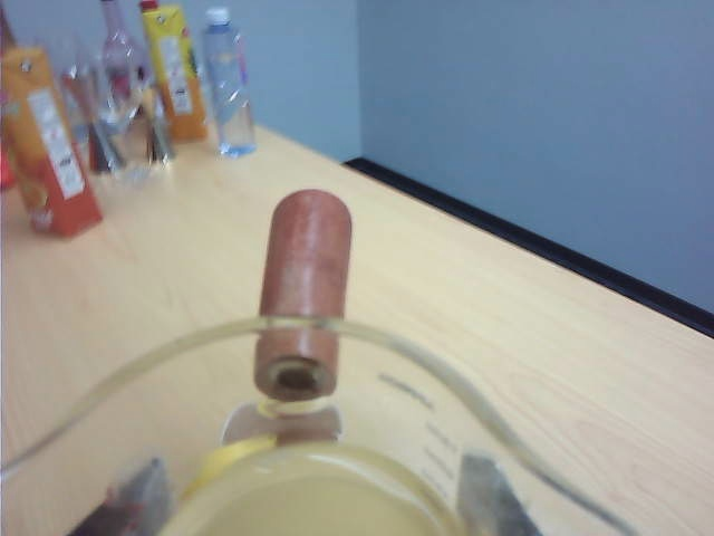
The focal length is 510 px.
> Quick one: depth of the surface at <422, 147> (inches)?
88.9 in
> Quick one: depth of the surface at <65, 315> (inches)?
21.3 in
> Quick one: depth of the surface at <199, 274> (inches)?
23.7 in
